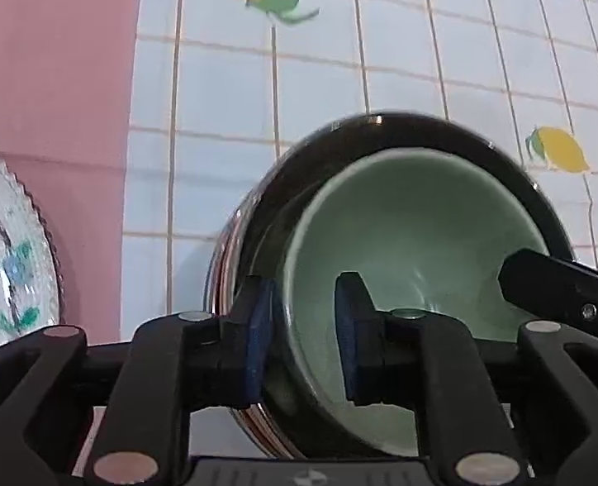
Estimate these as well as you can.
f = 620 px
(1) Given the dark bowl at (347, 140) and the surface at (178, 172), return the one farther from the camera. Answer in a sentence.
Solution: The surface at (178, 172) is further.
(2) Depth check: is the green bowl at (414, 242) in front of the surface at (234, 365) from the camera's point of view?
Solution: No
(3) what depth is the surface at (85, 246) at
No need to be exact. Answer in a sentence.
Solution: The surface at (85, 246) sits about 256 mm away.
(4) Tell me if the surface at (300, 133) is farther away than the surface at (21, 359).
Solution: Yes
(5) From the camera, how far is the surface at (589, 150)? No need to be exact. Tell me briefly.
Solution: 378 mm from the camera.
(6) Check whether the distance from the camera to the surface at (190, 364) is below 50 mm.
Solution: No
